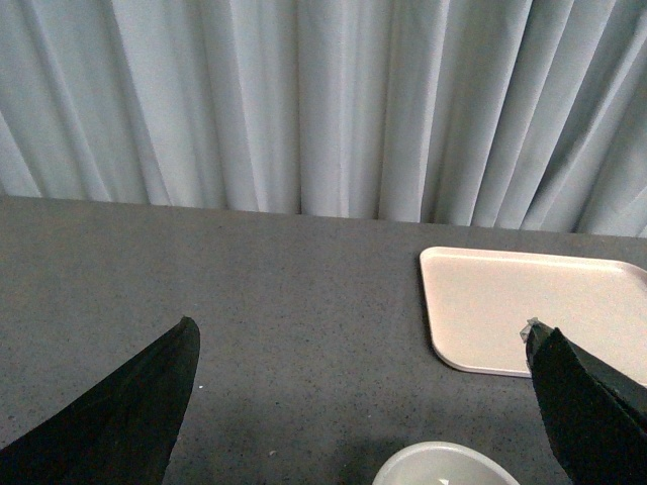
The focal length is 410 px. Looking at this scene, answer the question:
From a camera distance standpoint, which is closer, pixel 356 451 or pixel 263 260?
pixel 356 451

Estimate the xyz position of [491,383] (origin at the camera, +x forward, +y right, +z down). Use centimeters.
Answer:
(38.9, 16.4, 13.1)

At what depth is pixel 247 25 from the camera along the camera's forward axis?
1.774ft

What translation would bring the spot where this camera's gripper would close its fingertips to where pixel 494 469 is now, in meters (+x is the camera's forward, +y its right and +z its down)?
(0.147, 0.098, 0.116)

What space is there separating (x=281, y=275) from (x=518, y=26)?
427 millimetres

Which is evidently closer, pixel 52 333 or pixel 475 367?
pixel 475 367

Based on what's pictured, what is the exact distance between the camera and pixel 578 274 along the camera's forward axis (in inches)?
21.82

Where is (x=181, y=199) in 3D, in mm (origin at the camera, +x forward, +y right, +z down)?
(703, -247, -85)

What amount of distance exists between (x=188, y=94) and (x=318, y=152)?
221 millimetres

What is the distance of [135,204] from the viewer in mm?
737

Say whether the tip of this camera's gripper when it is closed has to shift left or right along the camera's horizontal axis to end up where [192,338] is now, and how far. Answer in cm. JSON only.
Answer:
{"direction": "left", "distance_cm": 4.0}

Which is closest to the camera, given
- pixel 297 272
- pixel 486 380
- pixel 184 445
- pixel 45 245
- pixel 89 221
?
pixel 184 445

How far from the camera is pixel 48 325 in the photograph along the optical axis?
44.6 cm

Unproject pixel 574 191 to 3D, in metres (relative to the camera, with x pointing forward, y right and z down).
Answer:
(0.647, 0.407, -0.092)

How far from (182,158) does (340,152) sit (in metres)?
0.264

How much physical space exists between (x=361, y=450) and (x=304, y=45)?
0.491 metres

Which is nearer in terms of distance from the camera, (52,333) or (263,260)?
(52,333)

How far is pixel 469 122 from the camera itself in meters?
0.581

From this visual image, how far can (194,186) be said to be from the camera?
0.709m

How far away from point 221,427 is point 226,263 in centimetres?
26.5

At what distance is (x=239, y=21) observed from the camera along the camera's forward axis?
0.529 m

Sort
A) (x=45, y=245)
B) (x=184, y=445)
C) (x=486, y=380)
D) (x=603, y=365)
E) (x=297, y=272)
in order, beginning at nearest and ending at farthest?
1. (x=603, y=365)
2. (x=184, y=445)
3. (x=486, y=380)
4. (x=297, y=272)
5. (x=45, y=245)

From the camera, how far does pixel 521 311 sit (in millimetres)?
483

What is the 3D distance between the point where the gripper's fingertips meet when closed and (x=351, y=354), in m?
0.330

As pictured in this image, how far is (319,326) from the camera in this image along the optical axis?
0.453 m

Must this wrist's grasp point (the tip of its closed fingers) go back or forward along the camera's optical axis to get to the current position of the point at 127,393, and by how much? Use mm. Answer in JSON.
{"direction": "back", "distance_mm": 29}

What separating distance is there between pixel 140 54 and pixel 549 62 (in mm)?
540
